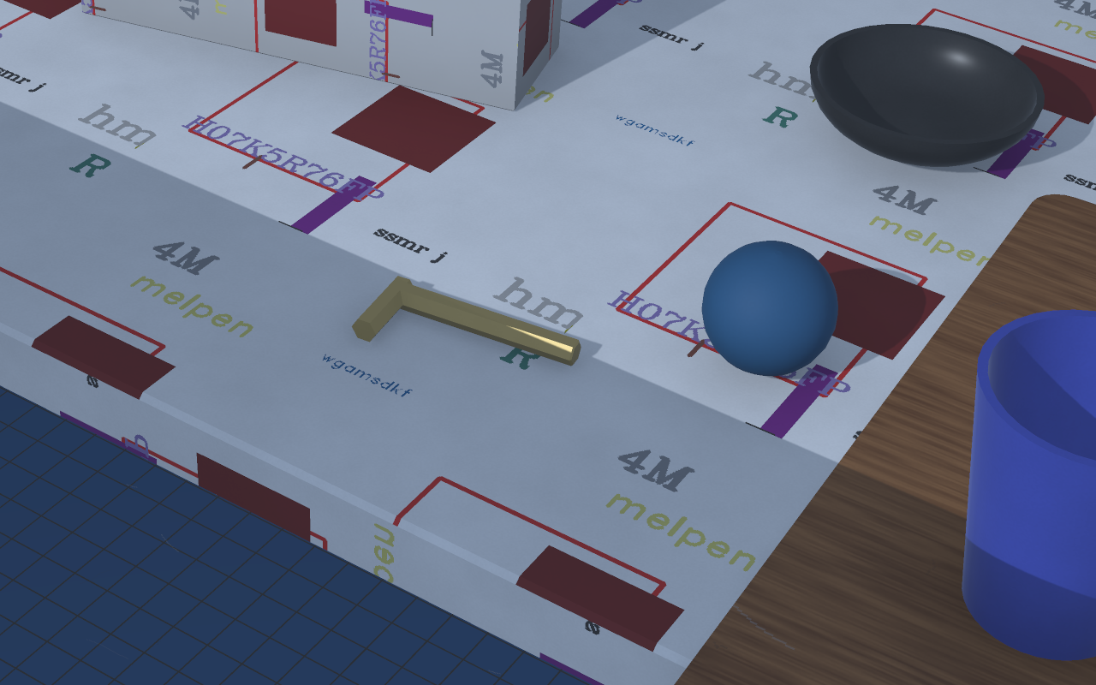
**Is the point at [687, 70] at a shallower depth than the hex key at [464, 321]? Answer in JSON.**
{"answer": false}

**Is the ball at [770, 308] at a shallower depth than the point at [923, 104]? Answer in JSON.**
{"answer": true}

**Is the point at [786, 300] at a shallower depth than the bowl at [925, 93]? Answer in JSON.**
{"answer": true}

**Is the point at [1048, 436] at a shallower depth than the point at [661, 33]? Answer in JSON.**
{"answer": true}

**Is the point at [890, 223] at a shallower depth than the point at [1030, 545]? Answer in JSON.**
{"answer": false}

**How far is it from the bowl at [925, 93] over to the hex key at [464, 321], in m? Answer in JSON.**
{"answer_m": 0.253}

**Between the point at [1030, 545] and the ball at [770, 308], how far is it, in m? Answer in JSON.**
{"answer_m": 0.133}

